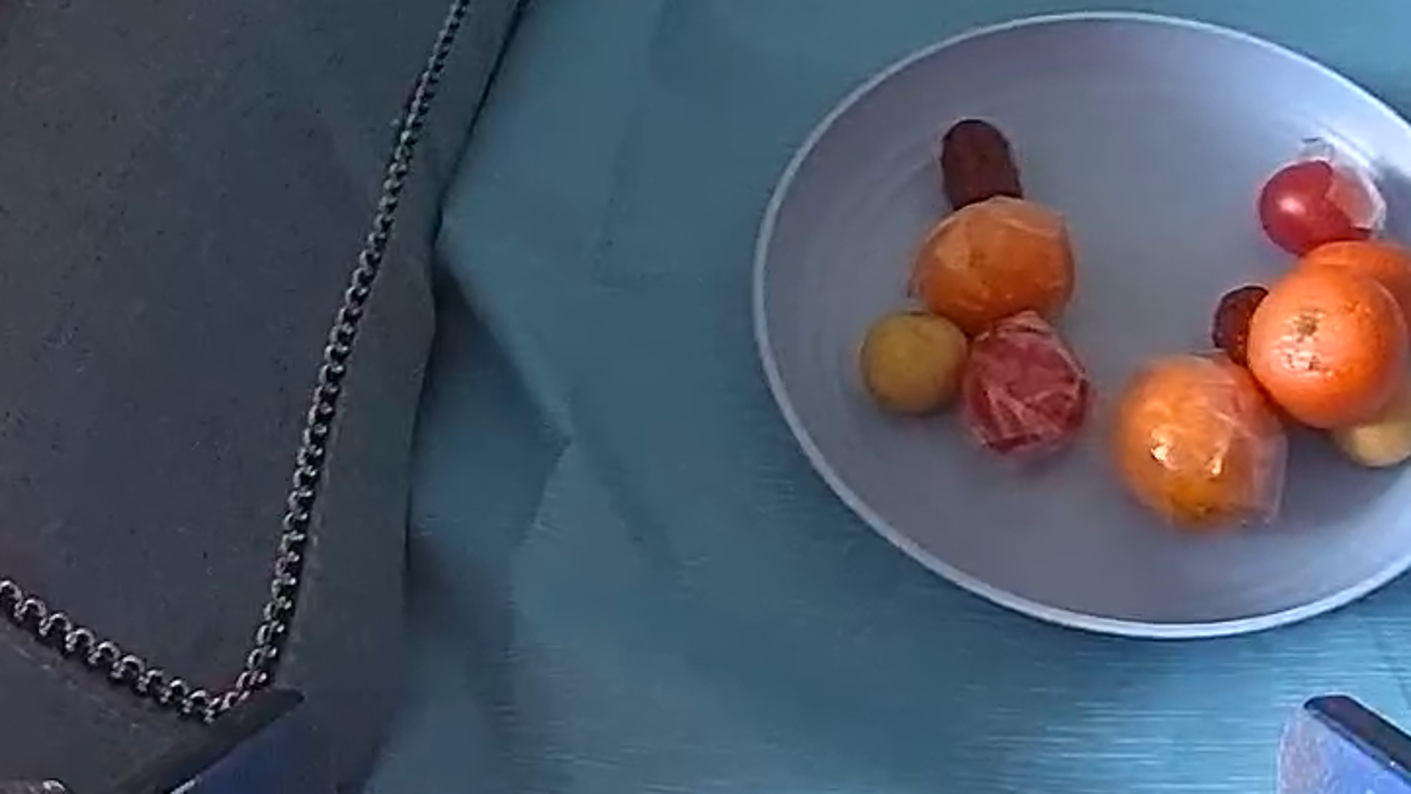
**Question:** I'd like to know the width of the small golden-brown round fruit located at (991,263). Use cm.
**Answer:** About 3.0 cm across.

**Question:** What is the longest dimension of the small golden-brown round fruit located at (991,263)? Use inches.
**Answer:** Best guess, 1.7 in.

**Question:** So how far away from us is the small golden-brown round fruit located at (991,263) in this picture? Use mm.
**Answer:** That's 359 mm.

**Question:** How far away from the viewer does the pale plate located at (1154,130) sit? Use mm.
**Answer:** Around 407 mm.

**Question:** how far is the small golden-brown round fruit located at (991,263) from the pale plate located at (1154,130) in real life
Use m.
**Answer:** My estimate is 0.083 m.

